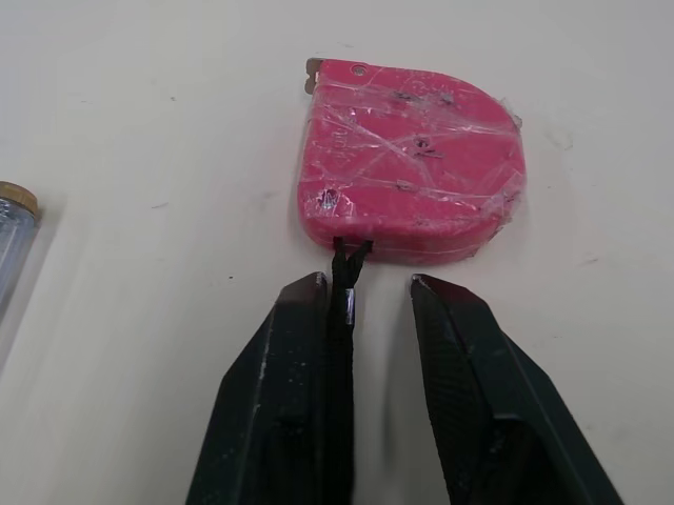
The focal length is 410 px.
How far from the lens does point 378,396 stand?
0.09m

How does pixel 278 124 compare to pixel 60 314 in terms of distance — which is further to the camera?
pixel 278 124

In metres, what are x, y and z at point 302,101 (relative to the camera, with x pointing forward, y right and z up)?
(0.132, -0.011, 0.050)

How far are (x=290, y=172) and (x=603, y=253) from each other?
88 millimetres

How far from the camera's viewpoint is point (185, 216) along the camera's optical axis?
110 millimetres

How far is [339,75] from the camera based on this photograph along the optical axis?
0.12 metres

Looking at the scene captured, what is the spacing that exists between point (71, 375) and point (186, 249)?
37 mm

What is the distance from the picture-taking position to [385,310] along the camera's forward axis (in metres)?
0.10

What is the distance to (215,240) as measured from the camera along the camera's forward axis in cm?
10.6

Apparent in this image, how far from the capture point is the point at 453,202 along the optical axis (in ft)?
0.33

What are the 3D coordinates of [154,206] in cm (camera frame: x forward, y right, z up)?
(11.1, -5.0, 1.4)

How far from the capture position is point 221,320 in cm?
9.6

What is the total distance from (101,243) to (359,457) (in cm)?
8.2

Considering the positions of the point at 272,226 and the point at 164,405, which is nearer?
the point at 164,405

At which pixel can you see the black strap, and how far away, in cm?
(345, 275), 10.0 cm

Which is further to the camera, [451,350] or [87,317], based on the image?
[87,317]

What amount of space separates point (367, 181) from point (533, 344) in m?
0.06

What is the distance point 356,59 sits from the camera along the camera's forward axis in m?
0.14
